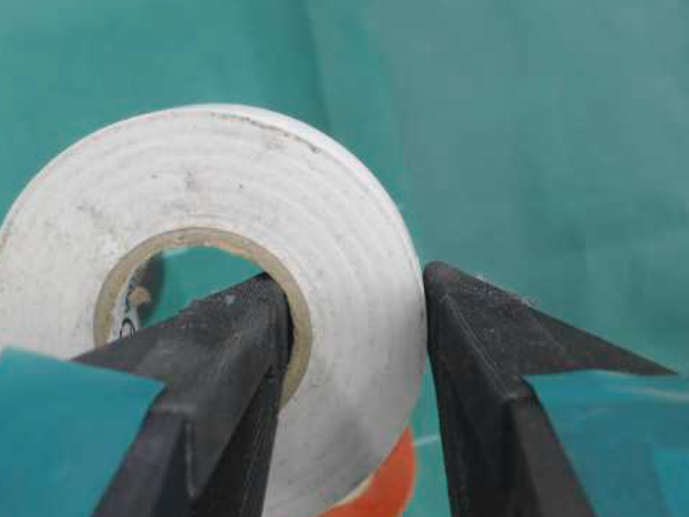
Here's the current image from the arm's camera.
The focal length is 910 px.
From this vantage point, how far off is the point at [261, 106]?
43.7 cm.
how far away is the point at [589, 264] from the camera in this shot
43.7 cm.
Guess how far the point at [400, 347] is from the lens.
15.1 cm.
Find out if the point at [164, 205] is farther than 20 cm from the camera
No.
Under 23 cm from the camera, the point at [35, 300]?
Yes.
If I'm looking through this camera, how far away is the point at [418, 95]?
43.9 cm.
